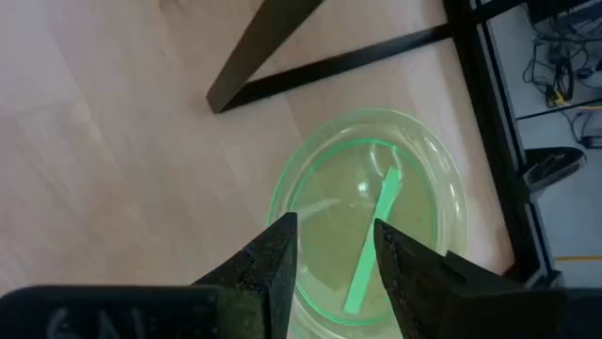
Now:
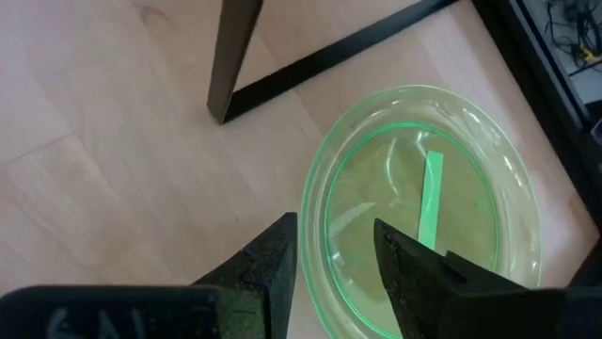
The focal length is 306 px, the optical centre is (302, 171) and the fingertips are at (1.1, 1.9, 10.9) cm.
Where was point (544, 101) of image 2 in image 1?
[493, 141]
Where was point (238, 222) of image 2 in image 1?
[217, 201]
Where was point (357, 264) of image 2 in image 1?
[314, 253]
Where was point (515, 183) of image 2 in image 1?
[455, 208]
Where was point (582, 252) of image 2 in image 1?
[500, 272]
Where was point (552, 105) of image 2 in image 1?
[499, 146]
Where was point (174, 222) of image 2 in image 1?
[161, 193]
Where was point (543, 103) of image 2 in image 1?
[492, 142]
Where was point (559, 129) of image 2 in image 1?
[500, 169]
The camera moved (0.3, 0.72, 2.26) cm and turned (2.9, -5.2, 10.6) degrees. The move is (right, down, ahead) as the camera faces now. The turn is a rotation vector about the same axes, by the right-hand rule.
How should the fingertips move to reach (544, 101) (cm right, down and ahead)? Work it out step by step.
In image 1: (493, 141)
Lens distortion: small
With the camera's turn undone = (493, 141) rotated by (-2.9, 5.2, -10.6) degrees = (524, 116)
Disparity in x = 524 - 544 = -20 px
Pixels from centre = 524 - 302 = 222 px
Depth = (focal length * move right - pixels from centre * move ahead) / disparity = (306 * 0.3 - 222 * 2.26) / (-20) = (91.8 - 501.72) / (-20) = -409.92 / (-20) = 20.5 cm
Right of the camera ~ 16.4 cm
Down from the camera ~ -4.7 cm
From the fingertips = (right, down, depth) - fingertips = (16.4, -4.7, 20.5) - (1.1, 1.9, 10.9) = (15.3, -6.6, 9.6) cm
Between the fingers? no
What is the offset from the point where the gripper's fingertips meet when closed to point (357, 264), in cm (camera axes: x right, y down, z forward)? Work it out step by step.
In image 1: (314, 253)
Lens distortion: small
With the camera's turn undone = (314, 253) rotated by (-2.9, 5.2, -10.6) degrees = (359, 264)
Disparity in x = 359 - 357 = 2 px, too small to triangulate
Depth ~ 15.3 cm
Right of the camera = (x - centre x) * depth / focal length = (357 - 302) * 15.3 / 306 = 2.8 cm
Down from the camera = (y - centre y) * depth / focal length = (264 - 171) * 15.3 / 306 = 4.7 cm
From the fingertips = (right, down, depth) - fingertips = (2.8, 4.7, 15.3) - (1.1, 1.9, 10.9) = (1.7, 2.8, 4.4) cm
Between the fingers? no
